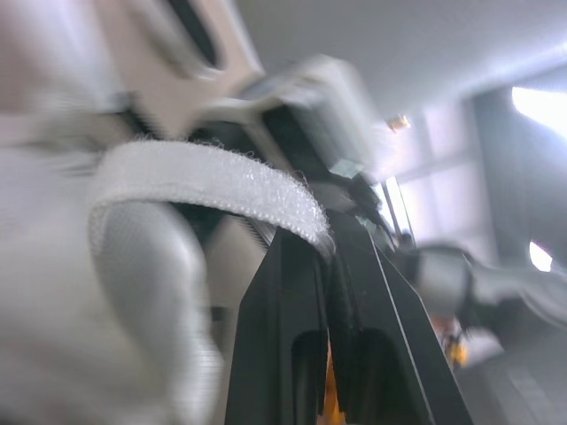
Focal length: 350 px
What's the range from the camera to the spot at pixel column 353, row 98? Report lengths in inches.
I'd estimate 5.4 inches.
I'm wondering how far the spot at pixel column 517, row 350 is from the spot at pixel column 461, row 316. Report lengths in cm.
My estimate is 5.5 centimetres.
